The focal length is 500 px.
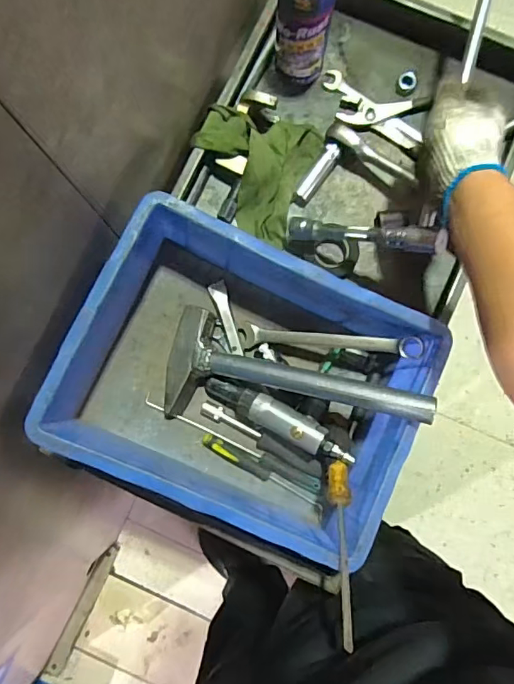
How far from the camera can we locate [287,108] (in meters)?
0.65

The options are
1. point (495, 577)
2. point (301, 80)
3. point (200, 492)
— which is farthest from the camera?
point (495, 577)

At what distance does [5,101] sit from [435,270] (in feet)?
1.63

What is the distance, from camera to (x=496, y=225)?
0.38 metres

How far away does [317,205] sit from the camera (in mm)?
641

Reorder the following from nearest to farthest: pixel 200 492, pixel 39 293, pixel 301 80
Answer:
pixel 39 293 → pixel 200 492 → pixel 301 80

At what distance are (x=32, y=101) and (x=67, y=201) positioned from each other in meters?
0.09

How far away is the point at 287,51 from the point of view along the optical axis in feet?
1.97

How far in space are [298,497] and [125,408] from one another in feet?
0.74

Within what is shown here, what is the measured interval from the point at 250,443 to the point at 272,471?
0.138 ft

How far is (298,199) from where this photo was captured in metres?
0.63

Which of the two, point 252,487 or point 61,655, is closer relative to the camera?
point 252,487

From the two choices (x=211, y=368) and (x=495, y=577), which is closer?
(x=211, y=368)

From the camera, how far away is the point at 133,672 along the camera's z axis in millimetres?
1250

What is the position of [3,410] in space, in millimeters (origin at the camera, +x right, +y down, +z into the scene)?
(-225, 61, 443)

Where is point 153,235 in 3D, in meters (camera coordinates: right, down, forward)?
(-0.111, -0.113, 0.532)

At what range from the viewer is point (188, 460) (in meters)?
0.58

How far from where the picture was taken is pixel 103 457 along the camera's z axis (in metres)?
0.47

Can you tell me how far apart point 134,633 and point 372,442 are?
3.443ft

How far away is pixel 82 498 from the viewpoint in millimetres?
799

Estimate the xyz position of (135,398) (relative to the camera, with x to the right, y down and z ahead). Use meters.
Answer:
(-0.141, 0.066, 0.579)

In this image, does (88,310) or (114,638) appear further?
(114,638)

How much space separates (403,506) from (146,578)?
0.68 metres
